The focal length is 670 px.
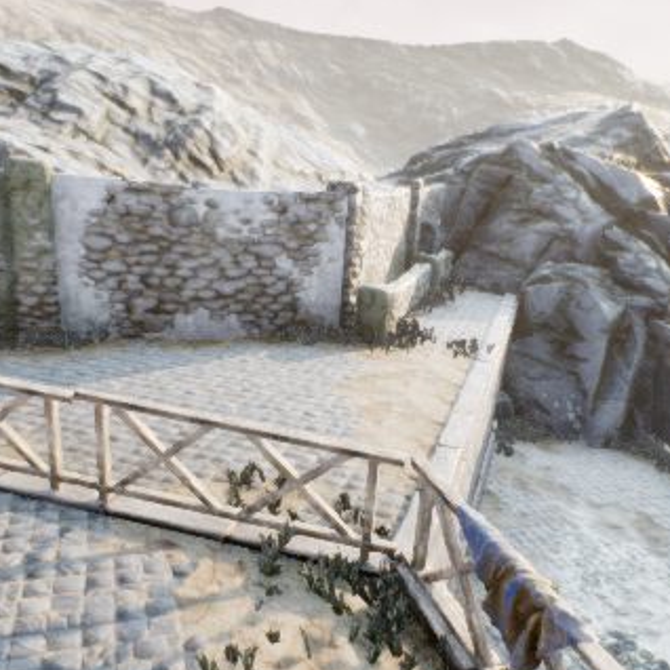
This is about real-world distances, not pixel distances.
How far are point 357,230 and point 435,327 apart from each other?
342 cm

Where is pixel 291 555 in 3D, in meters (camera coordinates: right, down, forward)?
(-0.41, 2.16, 6.42)

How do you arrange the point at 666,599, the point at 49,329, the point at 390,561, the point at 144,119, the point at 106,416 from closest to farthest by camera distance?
the point at 390,561 → the point at 106,416 → the point at 666,599 → the point at 49,329 → the point at 144,119

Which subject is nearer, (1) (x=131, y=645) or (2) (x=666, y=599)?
(1) (x=131, y=645)

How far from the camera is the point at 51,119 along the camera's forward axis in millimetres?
18784

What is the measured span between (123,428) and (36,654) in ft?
14.4

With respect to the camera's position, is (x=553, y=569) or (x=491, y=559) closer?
(x=491, y=559)

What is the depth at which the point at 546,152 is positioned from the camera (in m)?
22.8

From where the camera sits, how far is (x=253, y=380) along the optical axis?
1155 centimetres

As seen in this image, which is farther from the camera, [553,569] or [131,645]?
[553,569]

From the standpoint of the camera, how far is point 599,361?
18.5m

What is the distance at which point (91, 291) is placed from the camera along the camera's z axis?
13.0m

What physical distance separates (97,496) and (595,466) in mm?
13436

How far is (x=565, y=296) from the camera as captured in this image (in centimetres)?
1939

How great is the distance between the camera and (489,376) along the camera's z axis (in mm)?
12677

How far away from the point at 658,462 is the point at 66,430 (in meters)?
14.9

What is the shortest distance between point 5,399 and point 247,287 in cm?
530

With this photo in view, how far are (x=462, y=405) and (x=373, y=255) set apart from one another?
666 cm

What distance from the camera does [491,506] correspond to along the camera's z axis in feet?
47.4

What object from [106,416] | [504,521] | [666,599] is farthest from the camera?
[504,521]

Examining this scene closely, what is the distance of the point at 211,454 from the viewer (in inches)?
339

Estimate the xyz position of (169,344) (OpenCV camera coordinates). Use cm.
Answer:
(-319, 23, 1331)

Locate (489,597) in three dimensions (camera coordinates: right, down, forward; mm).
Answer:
(1079, 1825, 4489)
